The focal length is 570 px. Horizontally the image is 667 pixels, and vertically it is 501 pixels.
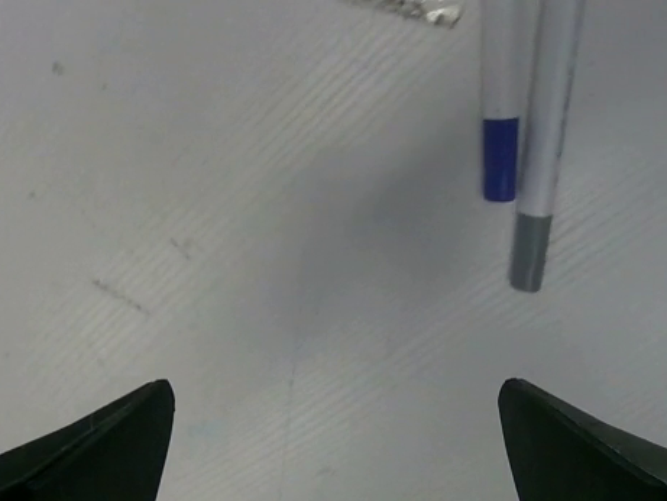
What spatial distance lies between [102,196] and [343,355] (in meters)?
0.124

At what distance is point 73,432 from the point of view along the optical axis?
0.363 ft

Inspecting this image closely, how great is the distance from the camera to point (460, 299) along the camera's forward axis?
235 millimetres

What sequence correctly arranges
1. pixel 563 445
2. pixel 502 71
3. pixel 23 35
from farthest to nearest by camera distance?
pixel 23 35 → pixel 502 71 → pixel 563 445

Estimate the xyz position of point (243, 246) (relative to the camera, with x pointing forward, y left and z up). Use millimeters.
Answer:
(242, 38, 1)

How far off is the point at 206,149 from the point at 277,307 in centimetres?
7.2

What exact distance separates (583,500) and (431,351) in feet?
0.482

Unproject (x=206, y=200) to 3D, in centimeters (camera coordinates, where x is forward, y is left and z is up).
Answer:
(24.0, 5.3, 2.0)

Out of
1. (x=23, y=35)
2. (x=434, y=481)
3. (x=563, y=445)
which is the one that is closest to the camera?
(x=563, y=445)

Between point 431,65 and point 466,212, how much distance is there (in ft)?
0.186

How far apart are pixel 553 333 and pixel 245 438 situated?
0.147 metres

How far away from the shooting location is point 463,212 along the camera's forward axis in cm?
22.7

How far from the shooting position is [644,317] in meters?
0.227

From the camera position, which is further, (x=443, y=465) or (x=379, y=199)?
(x=443, y=465)

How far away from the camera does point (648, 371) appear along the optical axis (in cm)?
23.2

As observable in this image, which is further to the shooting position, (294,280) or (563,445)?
(294,280)

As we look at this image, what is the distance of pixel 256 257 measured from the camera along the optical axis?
24.3cm

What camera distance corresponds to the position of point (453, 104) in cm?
21.9

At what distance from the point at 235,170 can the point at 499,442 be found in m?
0.165

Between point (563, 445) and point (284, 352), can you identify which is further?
point (284, 352)

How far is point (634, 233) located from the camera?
22.0cm

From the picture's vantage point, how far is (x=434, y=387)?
246mm

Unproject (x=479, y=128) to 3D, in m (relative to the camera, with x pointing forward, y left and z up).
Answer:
(0.219, -0.056, 0.046)
